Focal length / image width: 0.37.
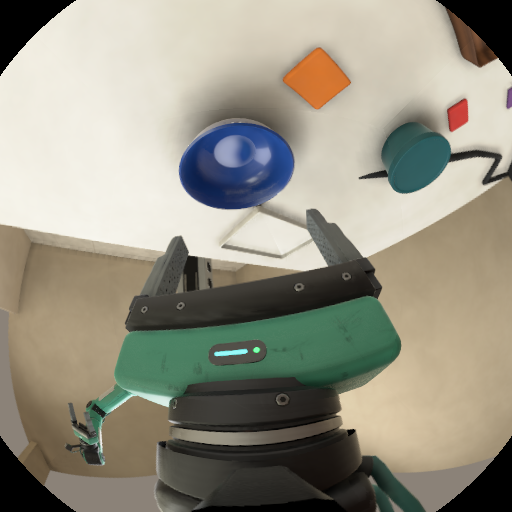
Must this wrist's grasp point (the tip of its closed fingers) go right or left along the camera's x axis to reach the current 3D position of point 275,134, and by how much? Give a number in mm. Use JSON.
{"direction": "right", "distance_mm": 26}

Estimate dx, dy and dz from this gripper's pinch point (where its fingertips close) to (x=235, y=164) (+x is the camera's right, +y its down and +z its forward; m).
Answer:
(-0.013, -0.082, 0.034)

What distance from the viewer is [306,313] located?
62 millimetres

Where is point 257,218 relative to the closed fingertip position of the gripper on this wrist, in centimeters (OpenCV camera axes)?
(1.3, -4.1, 14.8)

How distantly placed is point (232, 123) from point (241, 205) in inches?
4.15

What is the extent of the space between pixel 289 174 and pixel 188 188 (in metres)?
0.101

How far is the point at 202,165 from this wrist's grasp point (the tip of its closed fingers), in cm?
9.1

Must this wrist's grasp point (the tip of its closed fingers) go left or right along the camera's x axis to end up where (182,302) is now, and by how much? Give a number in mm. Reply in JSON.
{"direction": "left", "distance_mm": 22}

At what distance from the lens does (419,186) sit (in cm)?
20.1

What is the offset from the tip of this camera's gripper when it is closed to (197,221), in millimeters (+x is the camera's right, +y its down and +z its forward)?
(-86, -35, 134)

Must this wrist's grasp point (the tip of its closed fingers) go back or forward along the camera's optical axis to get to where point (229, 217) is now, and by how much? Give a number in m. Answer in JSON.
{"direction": "forward", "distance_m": 0.140}

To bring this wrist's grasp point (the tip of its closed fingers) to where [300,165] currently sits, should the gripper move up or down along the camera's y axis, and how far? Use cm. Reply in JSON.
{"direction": "up", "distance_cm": 9.4}

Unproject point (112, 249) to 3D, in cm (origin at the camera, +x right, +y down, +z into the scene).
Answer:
(-156.9, -7.1, 164.8)

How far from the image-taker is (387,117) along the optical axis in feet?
0.466

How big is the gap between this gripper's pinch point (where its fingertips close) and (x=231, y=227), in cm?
17.4

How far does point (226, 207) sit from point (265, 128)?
0.105 metres

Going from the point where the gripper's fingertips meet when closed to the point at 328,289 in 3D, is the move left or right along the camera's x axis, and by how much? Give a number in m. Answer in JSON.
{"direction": "right", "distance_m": 0.038}

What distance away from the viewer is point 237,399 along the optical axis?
3.6cm

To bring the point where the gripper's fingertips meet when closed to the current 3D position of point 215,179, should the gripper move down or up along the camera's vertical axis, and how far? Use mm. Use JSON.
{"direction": "up", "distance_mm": 67}

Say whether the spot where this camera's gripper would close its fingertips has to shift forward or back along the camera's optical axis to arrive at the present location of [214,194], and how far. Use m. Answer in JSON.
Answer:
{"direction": "forward", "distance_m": 0.041}
